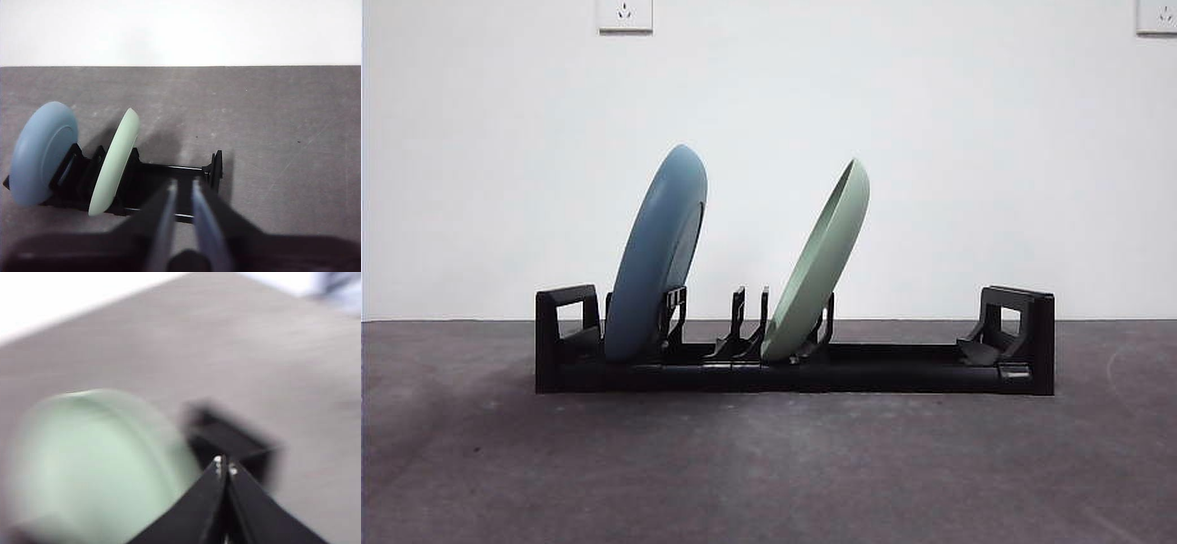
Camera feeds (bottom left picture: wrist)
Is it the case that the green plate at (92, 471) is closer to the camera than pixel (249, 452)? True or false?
True.
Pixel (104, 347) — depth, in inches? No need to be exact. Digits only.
29
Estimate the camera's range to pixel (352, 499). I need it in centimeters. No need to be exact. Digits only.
49
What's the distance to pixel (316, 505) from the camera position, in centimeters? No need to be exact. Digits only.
48
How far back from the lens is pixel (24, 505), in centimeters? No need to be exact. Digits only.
49
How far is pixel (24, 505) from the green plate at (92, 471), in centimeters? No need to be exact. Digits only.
15
